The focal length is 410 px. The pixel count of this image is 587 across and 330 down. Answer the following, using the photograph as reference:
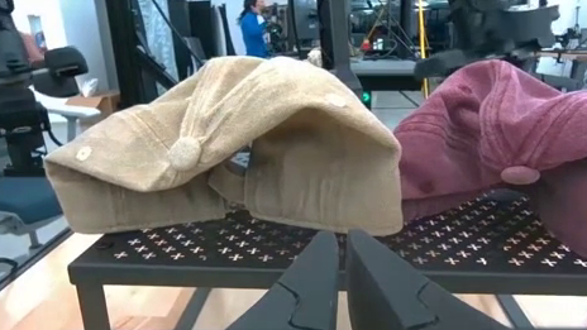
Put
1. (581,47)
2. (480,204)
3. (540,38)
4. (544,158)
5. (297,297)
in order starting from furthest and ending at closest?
(581,47) → (540,38) → (480,204) → (544,158) → (297,297)

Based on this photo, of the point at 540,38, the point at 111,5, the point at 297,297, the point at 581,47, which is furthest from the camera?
the point at 581,47

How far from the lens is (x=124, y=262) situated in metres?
0.220

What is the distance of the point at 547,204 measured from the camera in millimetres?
231

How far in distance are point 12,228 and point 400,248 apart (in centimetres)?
169.3

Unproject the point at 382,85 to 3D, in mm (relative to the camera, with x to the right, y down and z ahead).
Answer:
(254, -226, 1166)

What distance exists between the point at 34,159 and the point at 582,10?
15.367 ft

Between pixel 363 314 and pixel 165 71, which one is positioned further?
pixel 165 71

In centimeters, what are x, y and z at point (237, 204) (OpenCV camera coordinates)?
(-3.4, 2.4, 25.2)

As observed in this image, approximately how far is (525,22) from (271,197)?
38.5 cm

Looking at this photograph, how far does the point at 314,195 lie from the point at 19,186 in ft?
5.745

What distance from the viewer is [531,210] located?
26.2 centimetres

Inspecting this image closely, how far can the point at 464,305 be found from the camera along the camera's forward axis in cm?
6.5

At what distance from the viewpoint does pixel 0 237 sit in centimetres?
156.6

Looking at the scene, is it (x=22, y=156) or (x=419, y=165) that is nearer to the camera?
(x=419, y=165)

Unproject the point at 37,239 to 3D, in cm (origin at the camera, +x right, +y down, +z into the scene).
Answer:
(-97.4, 28.5, 156.6)

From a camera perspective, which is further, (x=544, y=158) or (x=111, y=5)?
(x=111, y=5)

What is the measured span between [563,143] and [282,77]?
130mm

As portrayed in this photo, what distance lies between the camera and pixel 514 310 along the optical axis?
372 mm

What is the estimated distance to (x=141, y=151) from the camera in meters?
0.225

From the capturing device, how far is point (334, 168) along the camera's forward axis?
0.201 meters

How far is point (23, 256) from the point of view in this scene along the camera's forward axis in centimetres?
51.3

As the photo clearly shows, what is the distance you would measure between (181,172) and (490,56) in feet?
1.373
